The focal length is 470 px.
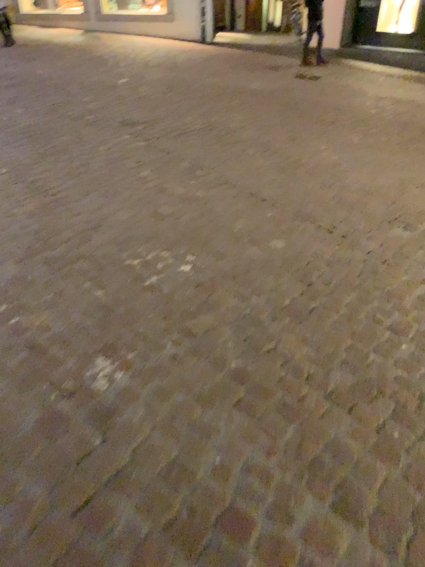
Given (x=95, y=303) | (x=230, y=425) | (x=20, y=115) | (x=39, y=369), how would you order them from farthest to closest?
(x=20, y=115)
(x=95, y=303)
(x=39, y=369)
(x=230, y=425)

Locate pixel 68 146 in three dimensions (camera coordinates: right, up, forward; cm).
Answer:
(-126, 115, 411)

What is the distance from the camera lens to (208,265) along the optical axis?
2.55 metres

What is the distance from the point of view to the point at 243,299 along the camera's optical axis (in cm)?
230

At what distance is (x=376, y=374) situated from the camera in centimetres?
191

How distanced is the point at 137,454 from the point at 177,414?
21cm

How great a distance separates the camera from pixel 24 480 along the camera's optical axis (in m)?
1.35

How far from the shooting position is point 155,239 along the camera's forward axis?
2764 millimetres

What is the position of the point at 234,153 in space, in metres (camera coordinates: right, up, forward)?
(0.22, 1.18, 4.43)

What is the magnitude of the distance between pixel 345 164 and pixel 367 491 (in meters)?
3.67

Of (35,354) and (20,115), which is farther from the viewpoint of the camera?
(20,115)

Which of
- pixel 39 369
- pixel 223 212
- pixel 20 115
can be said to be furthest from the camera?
pixel 20 115

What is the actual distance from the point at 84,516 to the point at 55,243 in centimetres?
165

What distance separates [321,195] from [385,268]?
3.82 feet

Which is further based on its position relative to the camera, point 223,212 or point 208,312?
point 223,212

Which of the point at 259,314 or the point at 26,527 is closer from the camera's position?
the point at 26,527

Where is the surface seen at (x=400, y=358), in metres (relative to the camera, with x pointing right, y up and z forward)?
(0.82, -0.35, 2.02)

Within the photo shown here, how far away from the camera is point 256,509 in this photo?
1329 millimetres

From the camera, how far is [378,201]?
3752 millimetres

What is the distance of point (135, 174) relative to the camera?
3.66m

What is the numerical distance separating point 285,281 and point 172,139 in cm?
264

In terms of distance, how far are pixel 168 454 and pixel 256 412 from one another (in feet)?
1.18

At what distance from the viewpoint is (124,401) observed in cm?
165
